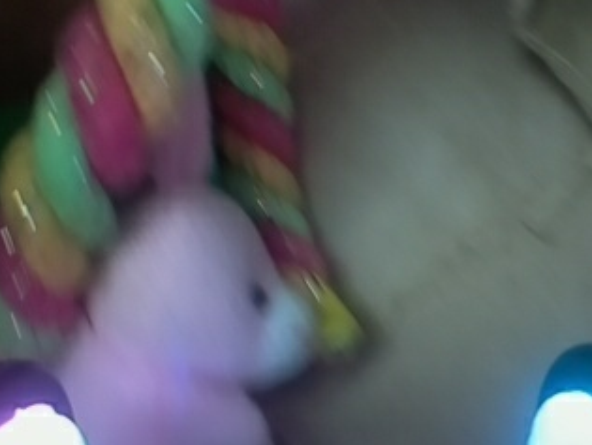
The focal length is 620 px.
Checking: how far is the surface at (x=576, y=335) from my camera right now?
Approximately 13.6 cm.

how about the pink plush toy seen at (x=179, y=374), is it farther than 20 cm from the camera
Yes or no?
No.

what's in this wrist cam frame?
A blurry view of a pink plush animal next to a shiny, multicoloured twisted object on a greyish surface, with a glowing light at each bottom corner.

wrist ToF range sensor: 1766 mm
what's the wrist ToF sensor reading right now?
The wrist ToF sensor reads 1766 mm.

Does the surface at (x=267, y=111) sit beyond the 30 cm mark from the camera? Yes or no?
No.

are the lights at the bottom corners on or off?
Both of them are on.

